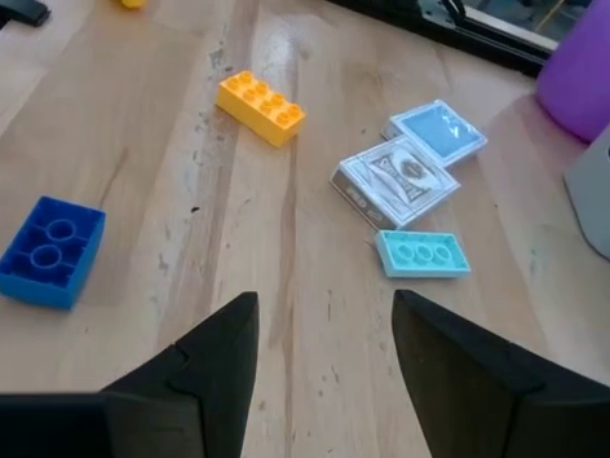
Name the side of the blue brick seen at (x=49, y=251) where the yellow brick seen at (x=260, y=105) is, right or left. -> Right.
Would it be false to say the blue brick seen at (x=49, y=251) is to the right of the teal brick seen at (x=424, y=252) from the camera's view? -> Yes.
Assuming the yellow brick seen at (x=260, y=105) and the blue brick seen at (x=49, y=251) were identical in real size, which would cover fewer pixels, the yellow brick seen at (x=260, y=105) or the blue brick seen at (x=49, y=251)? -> The yellow brick.
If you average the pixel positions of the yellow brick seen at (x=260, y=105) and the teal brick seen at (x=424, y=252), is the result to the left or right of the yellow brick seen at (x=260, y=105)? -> Right.
